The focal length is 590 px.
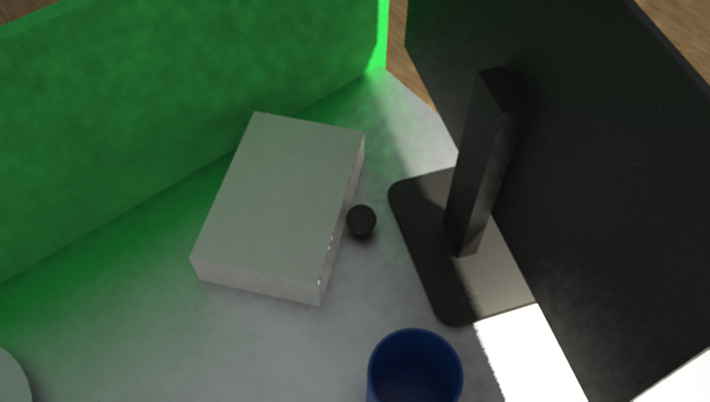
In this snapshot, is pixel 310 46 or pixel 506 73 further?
pixel 310 46

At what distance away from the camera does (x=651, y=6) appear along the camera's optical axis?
2.011 meters

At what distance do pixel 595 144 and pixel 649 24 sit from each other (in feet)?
0.337

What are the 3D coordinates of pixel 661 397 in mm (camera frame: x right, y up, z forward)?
(341, -219, 653)

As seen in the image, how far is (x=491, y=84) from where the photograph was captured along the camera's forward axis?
53.3cm

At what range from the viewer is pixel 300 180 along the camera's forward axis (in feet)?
2.443

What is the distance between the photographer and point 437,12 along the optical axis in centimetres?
67.2

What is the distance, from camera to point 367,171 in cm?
82.7

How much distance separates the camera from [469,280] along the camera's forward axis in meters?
0.722

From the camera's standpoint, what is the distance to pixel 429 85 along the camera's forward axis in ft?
2.489

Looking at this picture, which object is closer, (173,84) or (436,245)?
(173,84)

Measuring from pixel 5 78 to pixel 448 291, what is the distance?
524 millimetres

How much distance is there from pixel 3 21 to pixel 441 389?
2014 mm

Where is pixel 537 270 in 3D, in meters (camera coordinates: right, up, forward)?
(0.183, -0.070, 0.586)

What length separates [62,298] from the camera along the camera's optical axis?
2.365 feet

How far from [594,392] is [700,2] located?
1975 millimetres

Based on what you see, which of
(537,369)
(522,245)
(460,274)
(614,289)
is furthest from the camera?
(460,274)
